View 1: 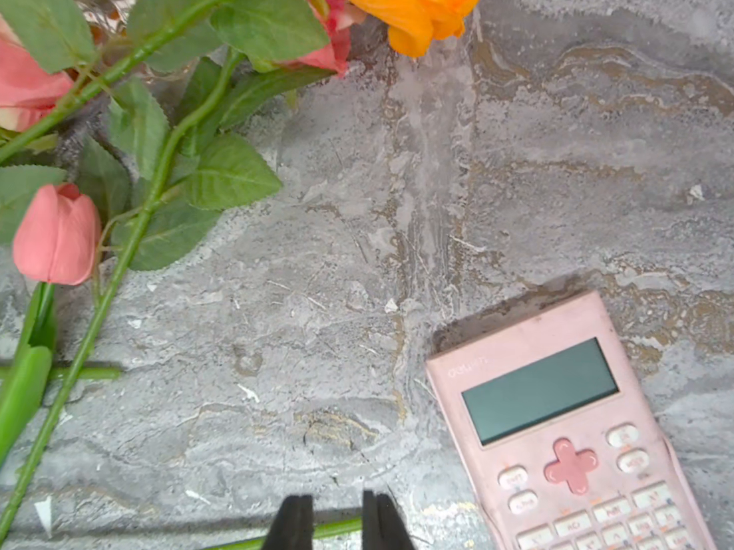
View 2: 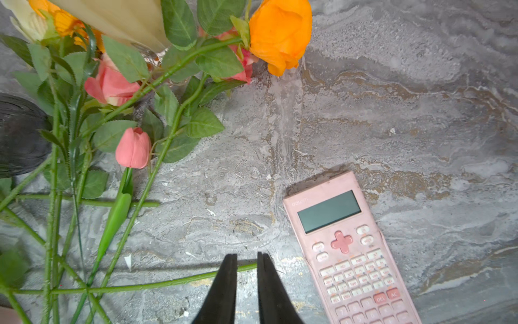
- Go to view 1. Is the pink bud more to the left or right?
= left
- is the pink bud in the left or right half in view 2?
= left
